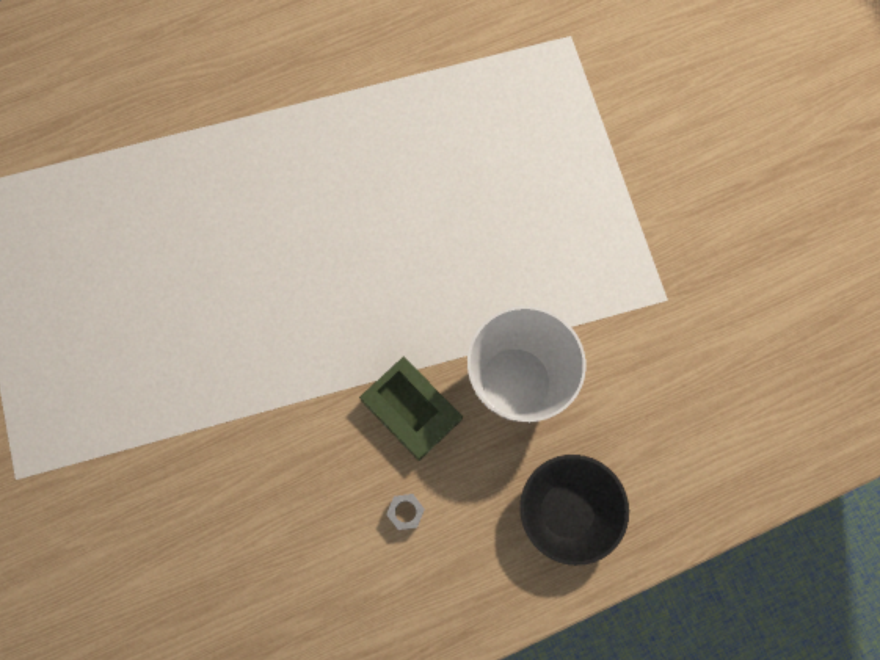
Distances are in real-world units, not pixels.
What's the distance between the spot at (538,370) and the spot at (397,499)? 0.15 m.
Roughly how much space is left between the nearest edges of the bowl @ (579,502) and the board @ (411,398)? 0.07 m.
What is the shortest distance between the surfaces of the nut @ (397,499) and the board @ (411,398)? 0.03 m.
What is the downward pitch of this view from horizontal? 74 degrees.
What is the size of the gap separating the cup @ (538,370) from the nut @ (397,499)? 0.09 m.
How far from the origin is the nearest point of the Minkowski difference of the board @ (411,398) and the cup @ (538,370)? 0.02 m.
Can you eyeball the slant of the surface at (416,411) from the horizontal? 0 degrees.
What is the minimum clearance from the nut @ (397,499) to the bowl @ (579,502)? 0.07 m.
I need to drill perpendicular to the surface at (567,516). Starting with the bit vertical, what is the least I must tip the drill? 0 degrees.
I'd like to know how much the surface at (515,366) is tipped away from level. 0 degrees.
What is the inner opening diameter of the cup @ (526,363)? 0.08 m.
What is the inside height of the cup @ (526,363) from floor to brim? 0.07 m.
